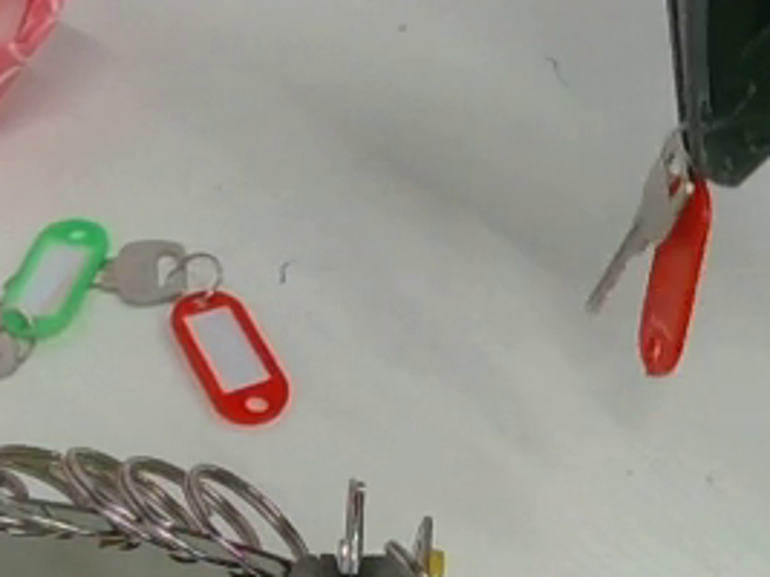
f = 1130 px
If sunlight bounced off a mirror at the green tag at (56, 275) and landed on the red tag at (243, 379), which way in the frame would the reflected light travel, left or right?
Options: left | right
right
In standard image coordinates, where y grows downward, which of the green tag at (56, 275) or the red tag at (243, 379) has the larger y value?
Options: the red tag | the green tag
the red tag
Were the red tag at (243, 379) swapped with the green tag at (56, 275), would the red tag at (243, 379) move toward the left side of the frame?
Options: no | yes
yes
